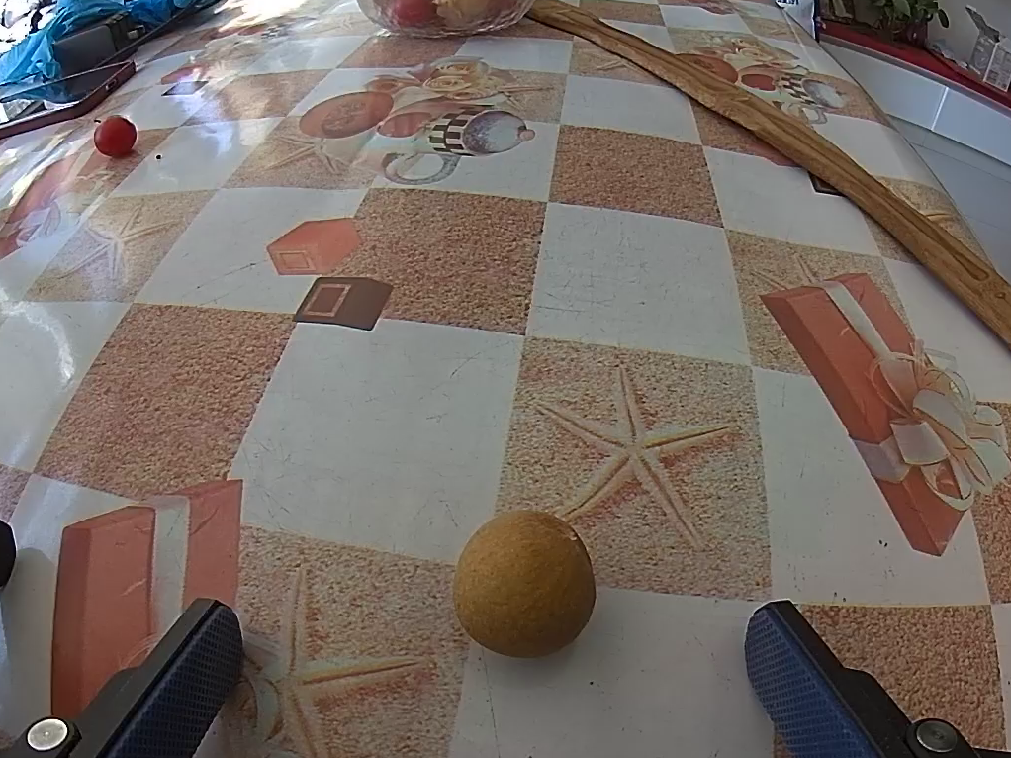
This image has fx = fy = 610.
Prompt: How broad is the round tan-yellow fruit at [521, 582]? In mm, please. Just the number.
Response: 24

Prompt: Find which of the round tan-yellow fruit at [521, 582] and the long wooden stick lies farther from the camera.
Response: long wooden stick

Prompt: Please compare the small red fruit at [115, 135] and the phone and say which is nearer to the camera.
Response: small red fruit

